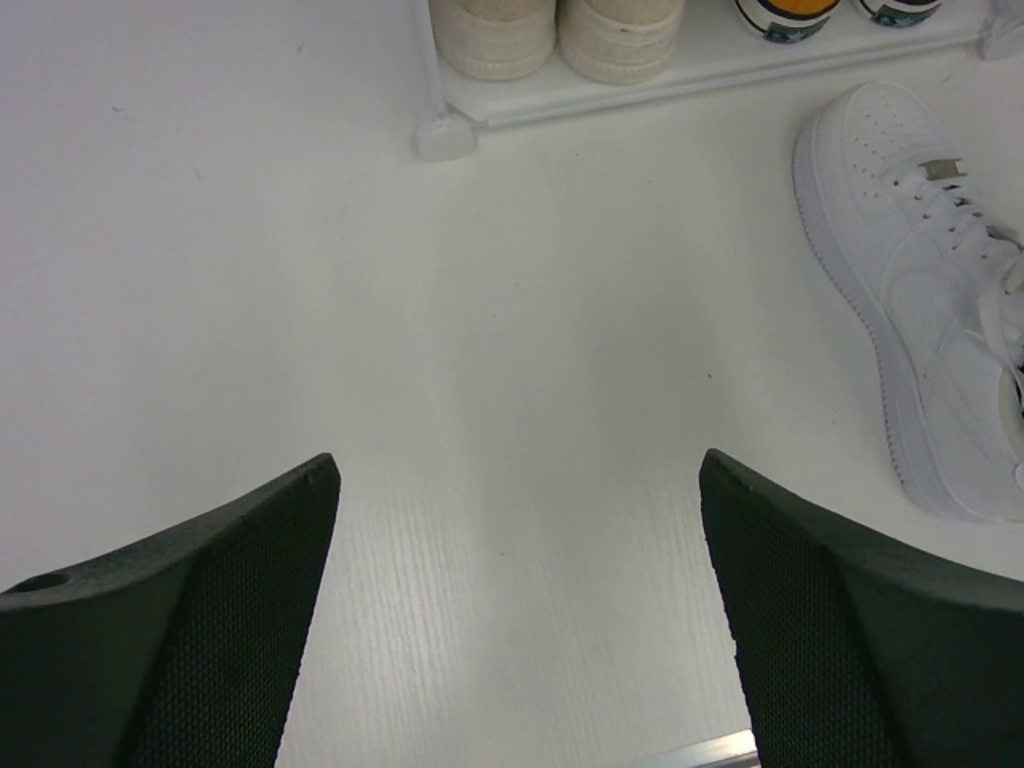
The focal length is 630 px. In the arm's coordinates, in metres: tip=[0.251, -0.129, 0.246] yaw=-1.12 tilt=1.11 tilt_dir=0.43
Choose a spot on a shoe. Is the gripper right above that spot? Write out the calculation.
Shoe: pixel (616, 40)
Where the gripper would land: (506, 507)
Error right in the picture: about 0.068 m
Error up in the picture: about 0.281 m
Picture right, in the arm's axes = (cos(yaw), sin(yaw)) = (cos(-1.12), sin(-1.12)) = (0.436, -0.900)
Picture up, in the arm's axes = (-sin(yaw), cos(yaw)) = (0.900, 0.436)
Move = error right * picture right + error up * picture up = 0.068 * (0.436, -0.900) + 0.281 * (0.900, 0.436) = (0.283, 0.061) m
New position = tip + move = (0.251, -0.129) + (0.283, 0.061) = (0.534, -0.068) m
Length of the move = sqrt(0.283^2 + 0.061^2) = 0.289 m
Lined up (within 0.02 m)? 0.289 >= 0.02, so no
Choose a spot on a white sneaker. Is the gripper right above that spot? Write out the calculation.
White sneaker: pixel (930, 271)
Where the gripper would land: (506, 507)
Error right in the picture: about 0.229 m
Error up in the picture: about 0.120 m
Picture right, in the arm's axes = (cos(yaw), sin(yaw)) = (cos(-1.12), sin(-1.12)) = (0.436, -0.900)
Picture up, in the arm's axes = (-sin(yaw), cos(yaw)) = (0.900, 0.436)
Move = error right * picture right + error up * picture up = 0.229 * (0.436, -0.900) + 0.120 * (0.900, 0.436) = (0.208, -0.154) m
New position = tip + move = (0.251, -0.129) + (0.208, -0.154) = (0.459, -0.283) m
Length of the move = sqrt(0.208^2 + (-0.154)^2) = 0.259 m
Lined up (within 0.02 m)? 0.259 >= 0.02, so no
